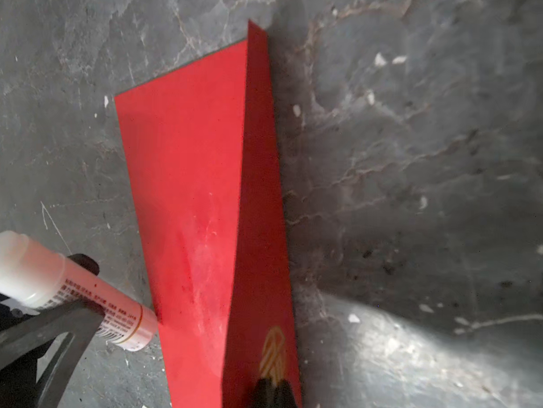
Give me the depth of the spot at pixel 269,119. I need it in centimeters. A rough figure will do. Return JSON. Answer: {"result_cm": 11}
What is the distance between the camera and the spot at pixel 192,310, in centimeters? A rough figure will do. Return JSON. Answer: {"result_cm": 17}
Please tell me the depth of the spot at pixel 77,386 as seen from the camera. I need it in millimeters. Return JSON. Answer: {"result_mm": 315}
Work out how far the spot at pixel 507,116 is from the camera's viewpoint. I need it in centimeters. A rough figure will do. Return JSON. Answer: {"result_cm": 8}
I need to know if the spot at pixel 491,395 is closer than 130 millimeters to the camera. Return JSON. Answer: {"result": true}
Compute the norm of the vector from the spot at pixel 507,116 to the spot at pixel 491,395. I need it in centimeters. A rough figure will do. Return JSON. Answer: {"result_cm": 8}
